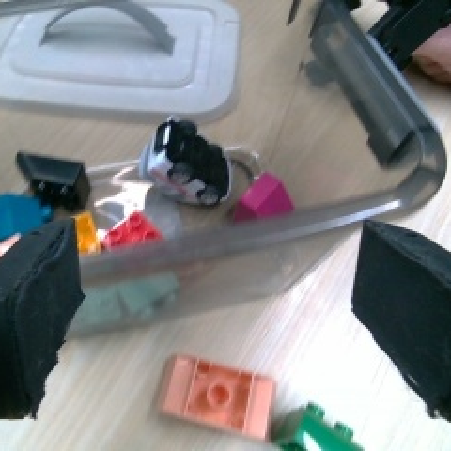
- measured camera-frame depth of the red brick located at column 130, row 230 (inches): 10.4
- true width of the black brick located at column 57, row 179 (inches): 1.7
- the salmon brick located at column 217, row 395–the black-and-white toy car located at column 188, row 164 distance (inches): 5.5
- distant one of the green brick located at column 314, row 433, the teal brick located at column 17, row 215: teal brick
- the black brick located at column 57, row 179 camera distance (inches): 10.7
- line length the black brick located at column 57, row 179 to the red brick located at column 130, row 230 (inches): 2.4
